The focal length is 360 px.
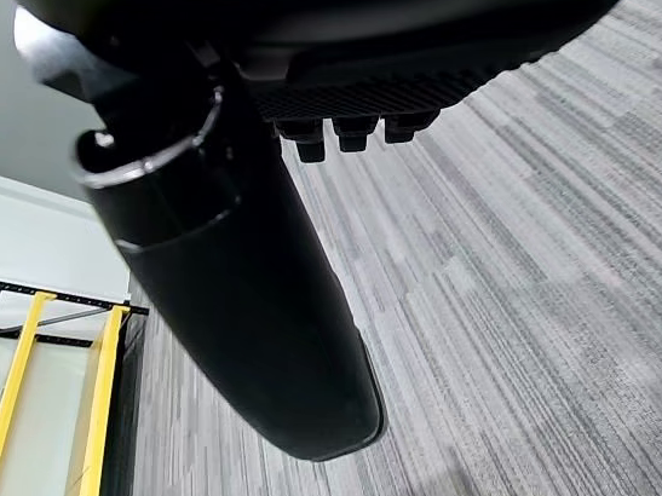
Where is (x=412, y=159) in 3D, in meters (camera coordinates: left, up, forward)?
(-0.191, 0.214, 0.885)

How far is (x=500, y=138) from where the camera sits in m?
0.719

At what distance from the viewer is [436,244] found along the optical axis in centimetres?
75.9

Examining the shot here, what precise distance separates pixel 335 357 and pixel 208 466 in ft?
4.406

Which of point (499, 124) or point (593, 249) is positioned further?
point (499, 124)

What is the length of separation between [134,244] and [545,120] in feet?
2.511

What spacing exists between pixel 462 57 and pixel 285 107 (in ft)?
0.129

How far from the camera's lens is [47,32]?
0.049 metres

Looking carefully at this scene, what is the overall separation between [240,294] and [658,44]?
30.63 inches

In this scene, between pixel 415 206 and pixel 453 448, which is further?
pixel 415 206

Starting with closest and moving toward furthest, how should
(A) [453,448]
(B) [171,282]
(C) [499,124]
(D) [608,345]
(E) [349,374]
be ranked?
(B) [171,282] → (E) [349,374] → (D) [608,345] → (A) [453,448] → (C) [499,124]

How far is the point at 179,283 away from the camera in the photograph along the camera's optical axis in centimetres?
6.2

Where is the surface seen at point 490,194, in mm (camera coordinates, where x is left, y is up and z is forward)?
(-299, 102, 702)

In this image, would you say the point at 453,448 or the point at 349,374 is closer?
the point at 349,374

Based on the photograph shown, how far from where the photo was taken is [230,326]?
0.066 m

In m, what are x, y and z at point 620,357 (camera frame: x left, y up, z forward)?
(-0.376, -0.143, 0.492)

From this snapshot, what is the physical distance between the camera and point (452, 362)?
66.0 cm

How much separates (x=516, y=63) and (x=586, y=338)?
0.585 meters

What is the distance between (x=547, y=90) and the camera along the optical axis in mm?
676

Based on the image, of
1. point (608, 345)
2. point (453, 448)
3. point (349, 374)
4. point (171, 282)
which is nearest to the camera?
point (171, 282)

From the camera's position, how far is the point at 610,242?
53.8 cm

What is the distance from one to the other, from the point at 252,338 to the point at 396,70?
0.055 meters

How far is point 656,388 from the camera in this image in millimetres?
458
